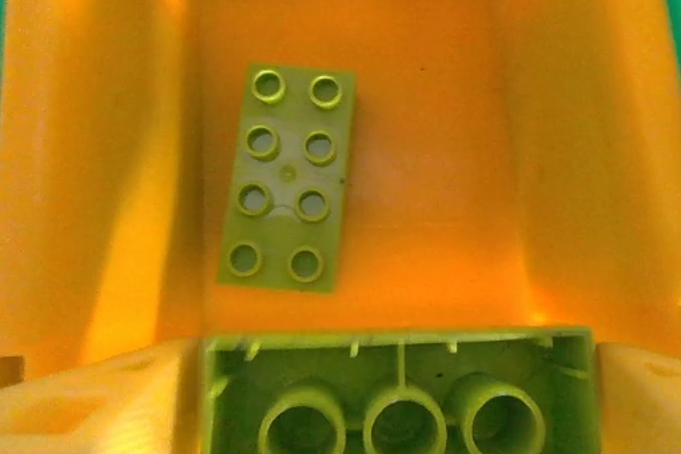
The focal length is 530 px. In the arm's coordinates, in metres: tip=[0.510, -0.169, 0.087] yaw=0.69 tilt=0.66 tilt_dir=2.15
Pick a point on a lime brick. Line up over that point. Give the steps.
Lime brick: pixel (403, 379)
Where the gripper would land: (398, 368)
Error right in the picture ≈ 0.000 m
Error up in the picture ≈ 0.000 m
Picture right, in the arm's axes = (cos(yaw), sin(yaw)) = (cos(0.69), sin(0.69)) = (0.771, 0.637)
Picture up, in the arm's axes = (-sin(yaw), cos(yaw)) = (-0.637, 0.771)
Move = error right · picture right + error up · picture up = 0.000 · (0.771, 0.637) + 0.000 · (-0.637, 0.771) = (0.000, 0.000) m
Goal = tip + move = (0.510, -0.169) + (0.000, 0.000) = (0.510, -0.169) m
Distance to move = √(0.000² + 0.000²) = 0.000 m
Already lined up (within 0.02 m)? 0.000 < 0.02, so yes
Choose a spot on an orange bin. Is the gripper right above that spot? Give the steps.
Orange bin: pixel (584, 119)
Where the gripper would land: (398, 368)
Error right in the picture ≈ 0.042 m
Error up in the picture ≈ 0.051 m
Picture right, in the arm's axes = (cos(yaw), sin(yaw)) = (cos(0.69), sin(0.69)) = (0.771, 0.637)
Picture up, in the arm's axes = (-sin(yaw), cos(yaw)) = (-0.637, 0.771)
Move = error right · picture right + error up · picture up = 0.042 · (0.771, 0.637) + 0.051 · (-0.637, 0.771) = (0.000, 0.066) m
Goal = tip + move = (0.510, -0.169) + (0.000, 0.066) = (0.510, -0.103) m
Distance to move = √(0.000² + 0.066²) = 0.066 m
Lined up (within 0.02 m)? 0.066 ≥ 0.02, so no
